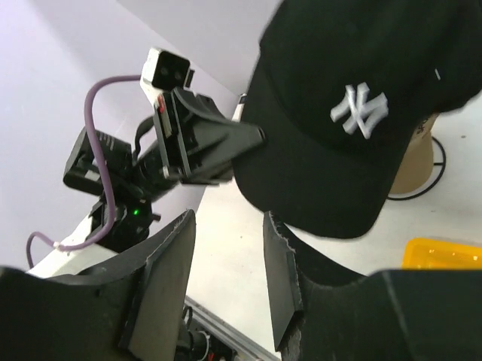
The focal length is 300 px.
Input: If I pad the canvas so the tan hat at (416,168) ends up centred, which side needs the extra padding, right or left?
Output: right
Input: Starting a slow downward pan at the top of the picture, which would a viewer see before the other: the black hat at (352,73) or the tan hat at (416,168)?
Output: the black hat
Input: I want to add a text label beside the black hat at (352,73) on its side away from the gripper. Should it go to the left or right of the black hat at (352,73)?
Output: right
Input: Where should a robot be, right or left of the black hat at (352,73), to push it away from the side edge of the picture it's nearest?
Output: right
